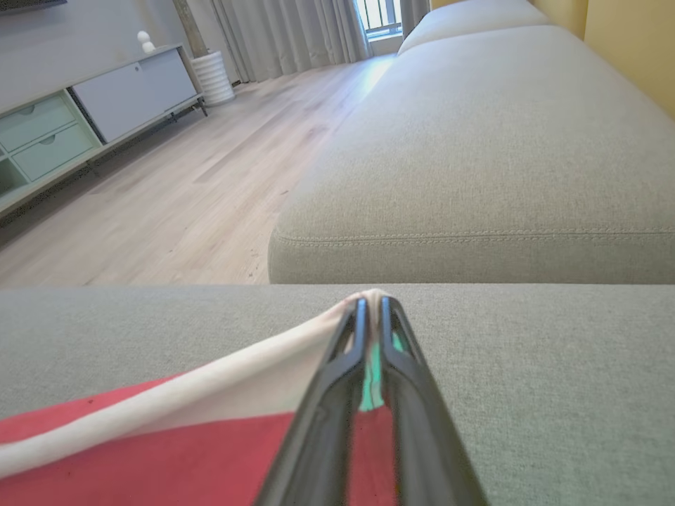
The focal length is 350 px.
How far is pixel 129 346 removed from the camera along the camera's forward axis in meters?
0.285

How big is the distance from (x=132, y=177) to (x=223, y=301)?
208.4 centimetres

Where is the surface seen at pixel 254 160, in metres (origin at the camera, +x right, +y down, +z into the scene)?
(-0.401, -0.450, 1.779)

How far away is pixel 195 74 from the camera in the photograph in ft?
9.136

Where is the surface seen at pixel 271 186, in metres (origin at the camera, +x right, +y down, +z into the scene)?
(-0.269, -0.273, 1.490)

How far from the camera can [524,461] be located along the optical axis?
0.462ft

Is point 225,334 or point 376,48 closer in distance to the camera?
point 225,334

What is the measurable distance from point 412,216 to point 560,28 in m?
1.003

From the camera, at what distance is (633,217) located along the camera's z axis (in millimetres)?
308

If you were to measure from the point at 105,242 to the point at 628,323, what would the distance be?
1669 mm

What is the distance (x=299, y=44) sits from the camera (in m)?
3.380

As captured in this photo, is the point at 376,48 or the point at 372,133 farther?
the point at 376,48

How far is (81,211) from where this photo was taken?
180.8 cm

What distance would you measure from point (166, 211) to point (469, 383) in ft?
5.243

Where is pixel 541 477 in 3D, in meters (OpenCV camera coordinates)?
(0.088, 0.097, 0.134)

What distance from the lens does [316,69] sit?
3.401 m

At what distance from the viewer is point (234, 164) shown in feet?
5.953

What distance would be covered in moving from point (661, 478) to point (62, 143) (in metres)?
2.460

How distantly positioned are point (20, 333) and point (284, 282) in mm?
269

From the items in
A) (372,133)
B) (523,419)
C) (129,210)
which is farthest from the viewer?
(129,210)

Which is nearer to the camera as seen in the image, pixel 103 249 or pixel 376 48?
pixel 103 249

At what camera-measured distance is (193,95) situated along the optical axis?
2.747 metres

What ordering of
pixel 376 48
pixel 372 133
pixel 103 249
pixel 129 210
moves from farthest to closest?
pixel 376 48 → pixel 129 210 → pixel 103 249 → pixel 372 133
